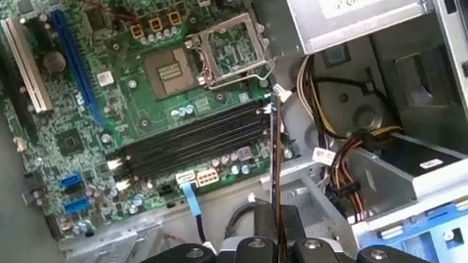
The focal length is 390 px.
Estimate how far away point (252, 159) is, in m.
0.37
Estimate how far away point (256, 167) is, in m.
0.38
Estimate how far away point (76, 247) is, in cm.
38.0
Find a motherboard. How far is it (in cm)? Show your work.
Pixel: (127, 65)
Edge pixels: (7, 122), (261, 31)
Size in pixels = sqrt((261 - 7)**2 + (122 - 31)**2) = 270 px
True size ~ 25.1 cm
Depth = focal length * true size / size in pixels = 390 * 25.1 / 270 = 36.3 cm
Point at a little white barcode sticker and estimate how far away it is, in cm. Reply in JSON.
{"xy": [322, 155], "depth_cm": 35.4}
